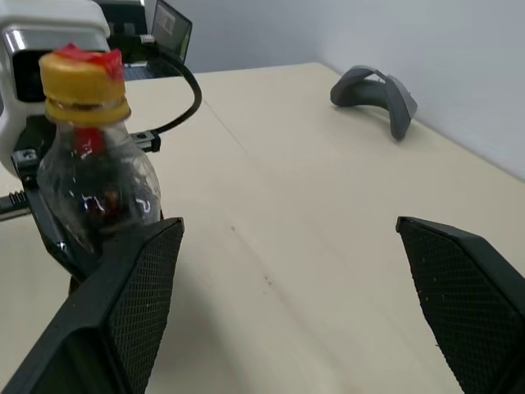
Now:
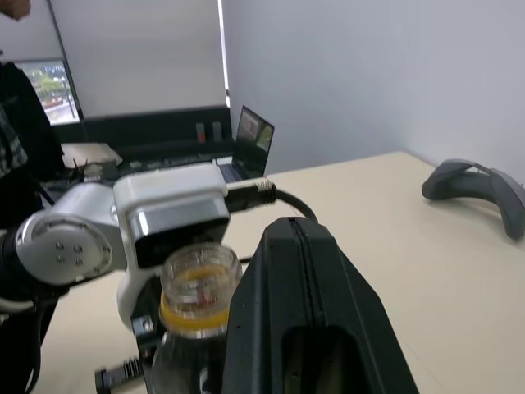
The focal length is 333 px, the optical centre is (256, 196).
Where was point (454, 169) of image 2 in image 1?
[359, 75]
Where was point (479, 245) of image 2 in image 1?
[369, 143]
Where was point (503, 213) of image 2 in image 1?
[391, 115]
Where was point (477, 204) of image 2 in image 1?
[375, 112]
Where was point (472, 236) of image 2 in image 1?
[365, 137]
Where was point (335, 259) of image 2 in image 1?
on the gripper
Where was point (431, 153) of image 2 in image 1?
[344, 65]
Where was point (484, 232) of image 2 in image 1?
[375, 134]
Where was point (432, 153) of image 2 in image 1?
[344, 64]
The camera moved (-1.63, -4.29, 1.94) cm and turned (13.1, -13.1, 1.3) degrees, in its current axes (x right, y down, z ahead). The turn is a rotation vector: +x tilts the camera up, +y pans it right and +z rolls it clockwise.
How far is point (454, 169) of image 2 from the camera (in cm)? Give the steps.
Same point in image 1: (359, 75)
Lens distortion: small
With the camera's turn undone = (359, 75) rotated by (-13.1, 13.1, -1.3) degrees = (439, 145)
Shift in y = 145 - 169 = -24 px
Pixels from centre = 145 - 196 = -51 px
Depth = (focal length * move down - pixels from centre * move ahead) / shift = (333 * (-4.29) - (-51) * 1.94) / (-24) = (-1428.57 - (-98.94)) / (-24) = -1329.63 / (-24) = 55.4 cm
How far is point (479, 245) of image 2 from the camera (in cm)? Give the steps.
Same point in image 1: (369, 143)
Lens distortion: small
With the camera's turn undone = (369, 143) rotated by (-13.1, 13.1, -1.3) degrees = (461, 215)
Shift in y = 215 - 245 = -30 px
Pixels from centre = 215 - 196 = 19 px
Depth = (focal length * move down - pixels from centre * move ahead) / shift = (333 * (-4.29) - 19 * 1.94) / (-30) = (-1428.57 - 36.86) / (-30) = -1465.43 / (-30) = 48.8 cm
